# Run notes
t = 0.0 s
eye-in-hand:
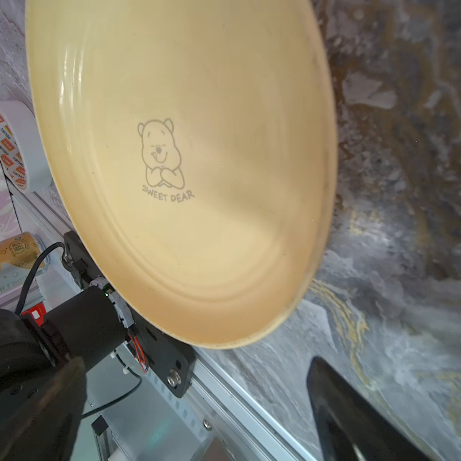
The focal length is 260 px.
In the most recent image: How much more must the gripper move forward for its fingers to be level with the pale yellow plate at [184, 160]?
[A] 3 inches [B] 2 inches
A
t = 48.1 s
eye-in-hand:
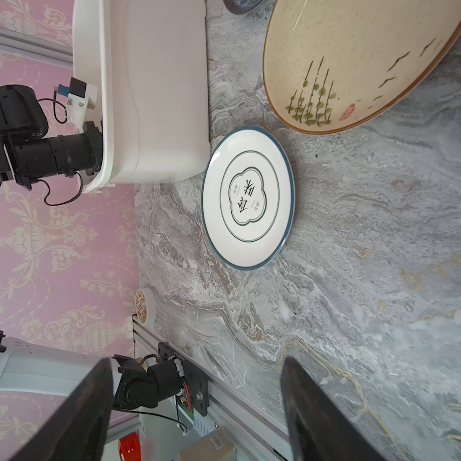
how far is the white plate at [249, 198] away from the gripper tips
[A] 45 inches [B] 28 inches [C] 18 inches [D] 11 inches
D
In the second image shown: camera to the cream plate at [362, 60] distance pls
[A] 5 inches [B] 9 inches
B
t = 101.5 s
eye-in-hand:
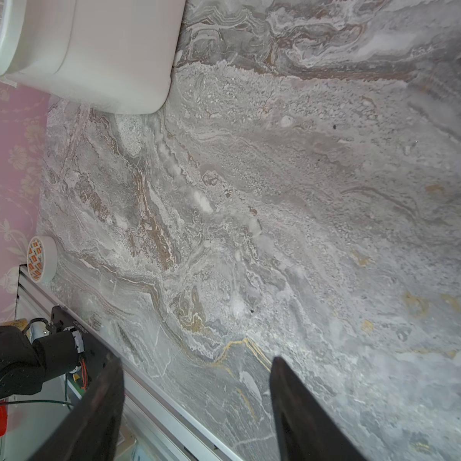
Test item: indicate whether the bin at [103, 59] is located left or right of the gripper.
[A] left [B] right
A
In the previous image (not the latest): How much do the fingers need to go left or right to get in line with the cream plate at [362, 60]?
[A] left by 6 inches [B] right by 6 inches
B
